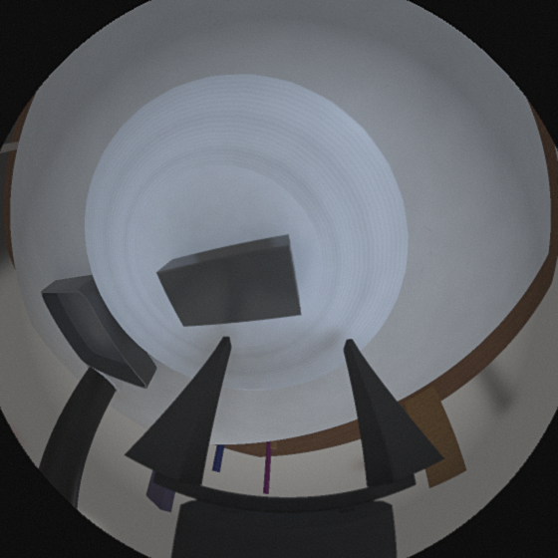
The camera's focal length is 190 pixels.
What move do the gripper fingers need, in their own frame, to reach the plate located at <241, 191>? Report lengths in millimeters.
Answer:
left: 27, up: 91, forward: 20
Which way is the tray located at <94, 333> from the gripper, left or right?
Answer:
left
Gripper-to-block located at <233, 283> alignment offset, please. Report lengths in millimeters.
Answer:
left: 29, up: 46
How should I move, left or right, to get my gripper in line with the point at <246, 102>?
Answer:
left
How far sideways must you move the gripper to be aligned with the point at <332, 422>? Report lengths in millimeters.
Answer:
right: 84
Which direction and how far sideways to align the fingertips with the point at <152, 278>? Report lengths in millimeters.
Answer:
left: 103
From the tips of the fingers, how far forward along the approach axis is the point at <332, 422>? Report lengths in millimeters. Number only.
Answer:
29
